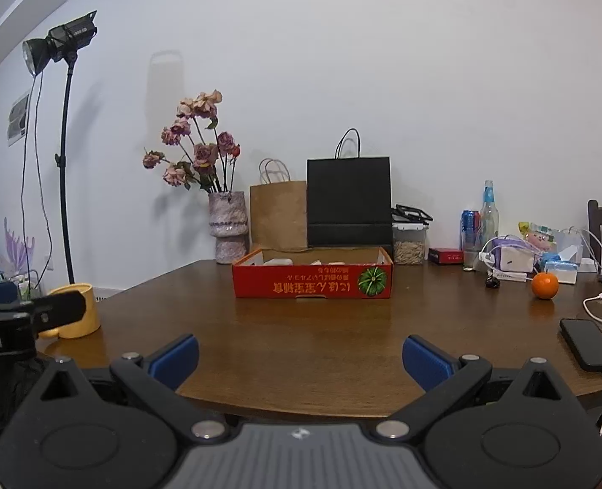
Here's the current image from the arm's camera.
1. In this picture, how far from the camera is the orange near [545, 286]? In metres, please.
Approximately 0.500 m
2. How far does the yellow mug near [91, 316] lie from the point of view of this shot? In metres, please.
Approximately 0.454 m
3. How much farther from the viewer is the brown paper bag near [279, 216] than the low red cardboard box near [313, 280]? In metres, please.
Approximately 0.399 m
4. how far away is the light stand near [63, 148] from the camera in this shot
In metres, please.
Approximately 0.881 m
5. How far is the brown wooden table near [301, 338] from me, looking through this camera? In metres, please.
Approximately 0.445 m
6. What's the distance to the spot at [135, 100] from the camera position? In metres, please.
Approximately 1.154 m
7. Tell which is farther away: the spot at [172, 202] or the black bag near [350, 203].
The spot at [172, 202]
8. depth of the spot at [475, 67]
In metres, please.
Approximately 0.851 m
